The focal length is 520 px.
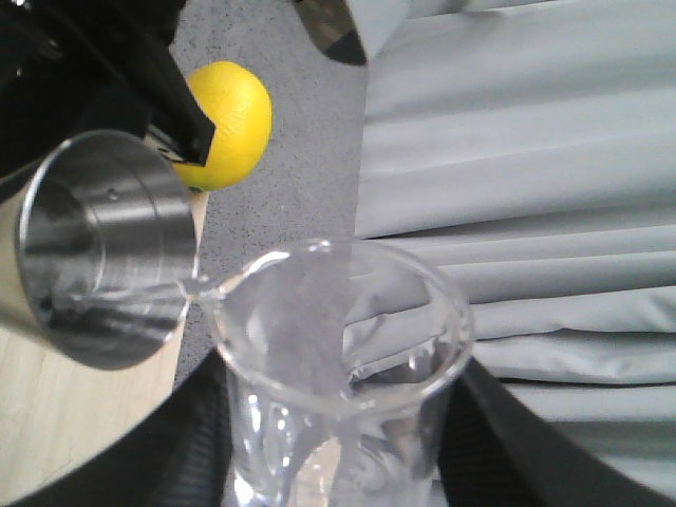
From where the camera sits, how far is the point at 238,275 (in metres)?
0.102

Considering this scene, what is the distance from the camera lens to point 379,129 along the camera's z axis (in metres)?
0.788

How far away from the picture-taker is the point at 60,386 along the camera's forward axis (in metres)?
0.260

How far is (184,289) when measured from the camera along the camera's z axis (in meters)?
0.123

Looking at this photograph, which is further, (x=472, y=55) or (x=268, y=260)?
(x=472, y=55)

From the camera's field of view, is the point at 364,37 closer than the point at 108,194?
No

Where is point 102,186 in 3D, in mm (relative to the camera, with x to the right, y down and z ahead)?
(-53, -12, 116)

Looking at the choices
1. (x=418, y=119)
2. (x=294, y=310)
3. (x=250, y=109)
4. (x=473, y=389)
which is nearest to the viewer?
(x=473, y=389)

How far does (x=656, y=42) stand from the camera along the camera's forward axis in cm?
66.1

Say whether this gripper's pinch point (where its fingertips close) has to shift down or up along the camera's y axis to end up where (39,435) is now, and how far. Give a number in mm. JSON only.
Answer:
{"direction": "down", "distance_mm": 60}

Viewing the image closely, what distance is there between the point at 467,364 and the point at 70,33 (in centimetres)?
11.7

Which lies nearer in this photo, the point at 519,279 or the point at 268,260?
the point at 268,260

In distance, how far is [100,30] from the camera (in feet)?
0.482

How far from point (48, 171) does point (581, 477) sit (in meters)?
0.107

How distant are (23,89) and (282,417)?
0.320 feet

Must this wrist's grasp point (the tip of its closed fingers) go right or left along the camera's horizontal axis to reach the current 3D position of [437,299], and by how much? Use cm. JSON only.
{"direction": "right", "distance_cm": 1.9}

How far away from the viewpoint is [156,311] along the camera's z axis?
4.78 inches

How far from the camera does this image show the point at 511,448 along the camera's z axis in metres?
0.075

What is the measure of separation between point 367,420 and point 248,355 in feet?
0.102

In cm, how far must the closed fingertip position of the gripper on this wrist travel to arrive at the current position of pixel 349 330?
1.2

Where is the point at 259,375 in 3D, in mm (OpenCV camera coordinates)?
(-13, 21, 82)

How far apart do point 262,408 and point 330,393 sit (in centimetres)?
3.8

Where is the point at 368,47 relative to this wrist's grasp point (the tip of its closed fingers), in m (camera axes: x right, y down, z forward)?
(0.007, -0.086, 0.028)

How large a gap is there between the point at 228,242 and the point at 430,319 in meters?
0.344

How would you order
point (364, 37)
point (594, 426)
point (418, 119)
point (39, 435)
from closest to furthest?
1. point (364, 37)
2. point (39, 435)
3. point (594, 426)
4. point (418, 119)

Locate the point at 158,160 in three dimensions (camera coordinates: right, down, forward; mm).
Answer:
(-41, -18, 115)

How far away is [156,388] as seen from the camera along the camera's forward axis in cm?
32.1
